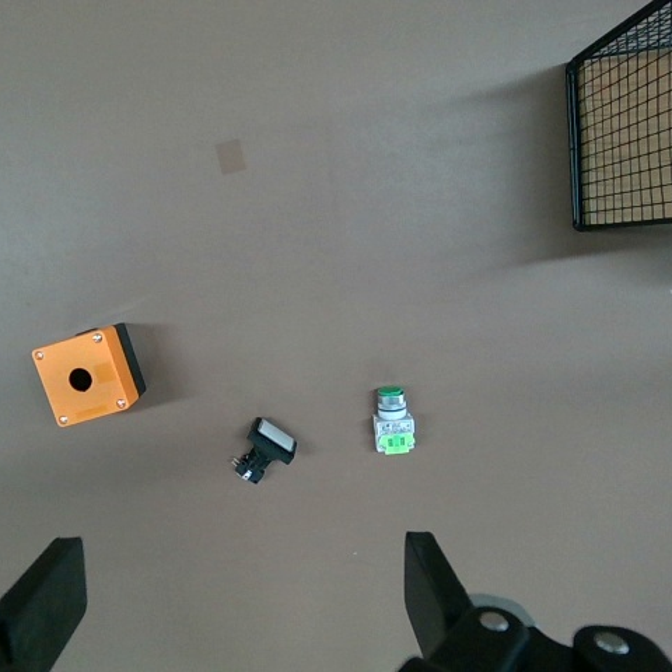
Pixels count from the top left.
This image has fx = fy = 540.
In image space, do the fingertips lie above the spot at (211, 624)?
yes
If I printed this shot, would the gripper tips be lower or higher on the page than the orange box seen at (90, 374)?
lower
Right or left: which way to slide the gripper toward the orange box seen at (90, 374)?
left
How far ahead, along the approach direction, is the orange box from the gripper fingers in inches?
13.1 inches
